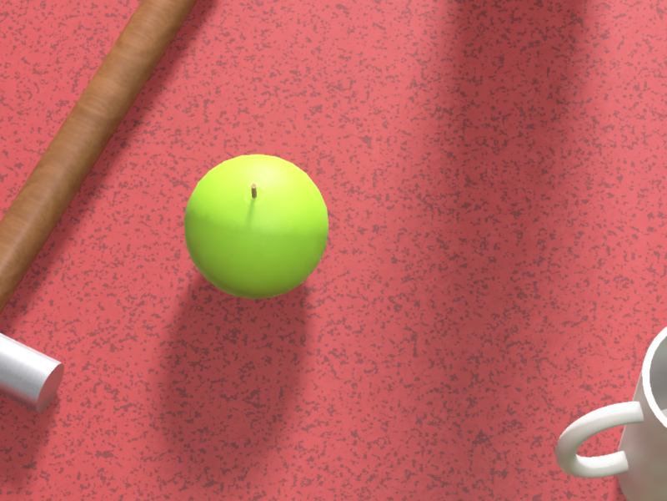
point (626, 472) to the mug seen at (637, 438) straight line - 4.4 centimeters
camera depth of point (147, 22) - 123.5 centimeters
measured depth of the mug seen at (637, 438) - 108.9 centimeters
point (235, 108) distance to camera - 124.2 centimeters
